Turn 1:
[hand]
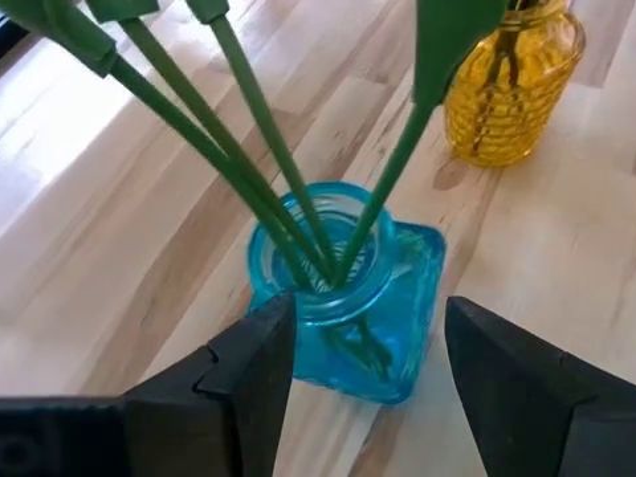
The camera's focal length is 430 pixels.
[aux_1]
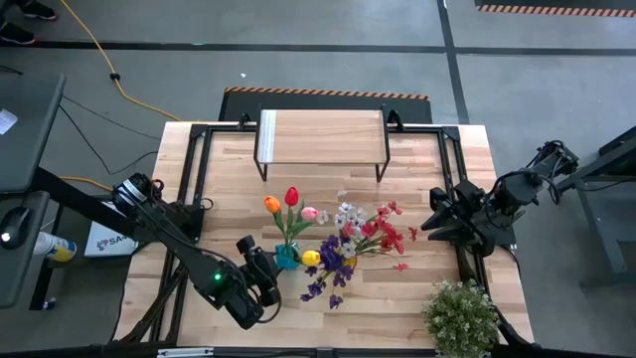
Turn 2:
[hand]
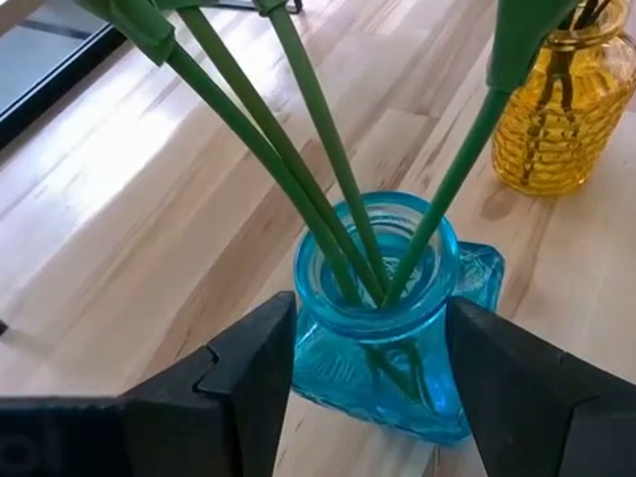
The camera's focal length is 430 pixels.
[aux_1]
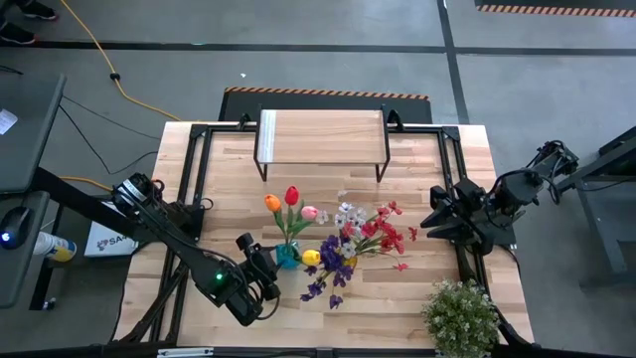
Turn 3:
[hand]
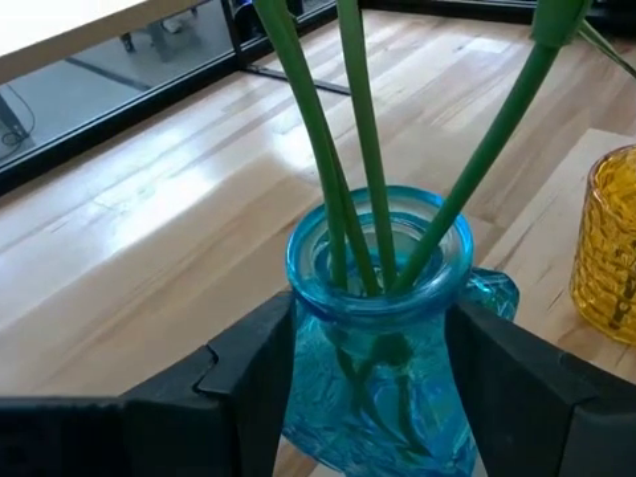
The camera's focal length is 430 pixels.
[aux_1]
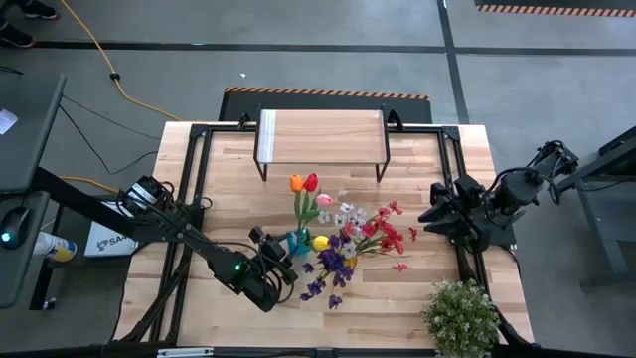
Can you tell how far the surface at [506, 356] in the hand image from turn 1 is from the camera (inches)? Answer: Close to 2.9 inches.
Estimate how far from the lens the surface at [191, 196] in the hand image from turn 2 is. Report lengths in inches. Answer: The surface at [191, 196] in the hand image from turn 2 sits about 13.4 inches away.
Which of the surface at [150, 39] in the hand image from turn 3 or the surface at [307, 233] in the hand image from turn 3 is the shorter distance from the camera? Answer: The surface at [307, 233] in the hand image from turn 3 is closer to the camera.
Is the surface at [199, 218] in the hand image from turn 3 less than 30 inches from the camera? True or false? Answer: True
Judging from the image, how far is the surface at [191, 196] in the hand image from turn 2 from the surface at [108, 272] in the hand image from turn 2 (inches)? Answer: ~3.2 inches
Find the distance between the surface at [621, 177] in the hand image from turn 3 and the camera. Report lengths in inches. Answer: Roughly 7.1 inches.
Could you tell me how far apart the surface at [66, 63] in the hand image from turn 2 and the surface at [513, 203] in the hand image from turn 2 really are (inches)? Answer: Approximately 19.4 inches.
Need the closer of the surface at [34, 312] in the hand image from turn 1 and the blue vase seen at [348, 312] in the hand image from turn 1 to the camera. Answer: The blue vase seen at [348, 312] in the hand image from turn 1 is closest.
